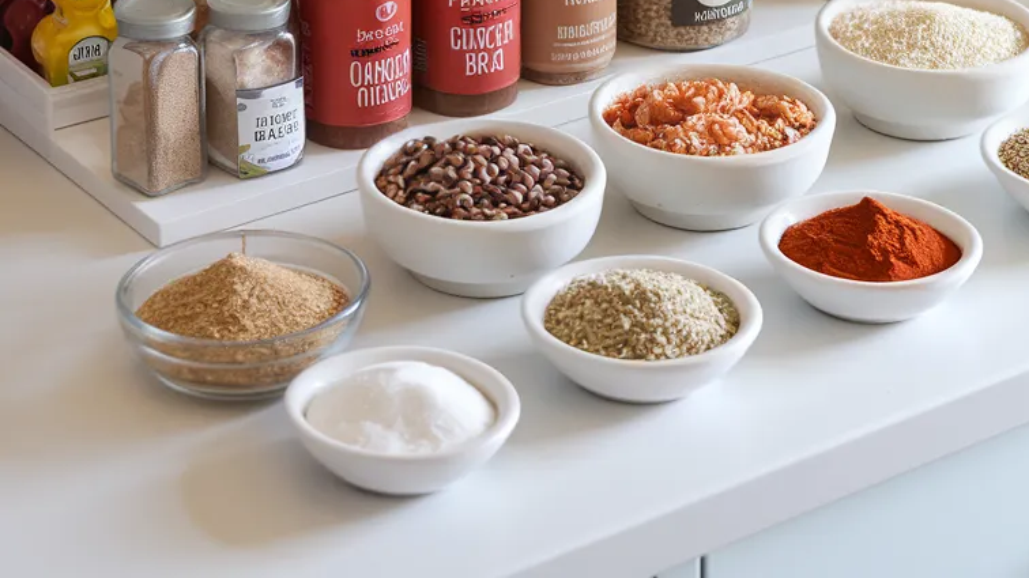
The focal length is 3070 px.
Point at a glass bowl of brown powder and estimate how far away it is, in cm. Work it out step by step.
Location: (241, 310)
Edges: (121, 328), (366, 291)
Apparent size = √((366 - 121)² + (328 - 291)²) = 248 px
True size ≈ 12.8 cm
Depth = focal length × true size / apparent size = 3070 × 12.8 / 248 = 158.5 cm
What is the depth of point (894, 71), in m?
1.76
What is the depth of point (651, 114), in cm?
171.4
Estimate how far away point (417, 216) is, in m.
1.61
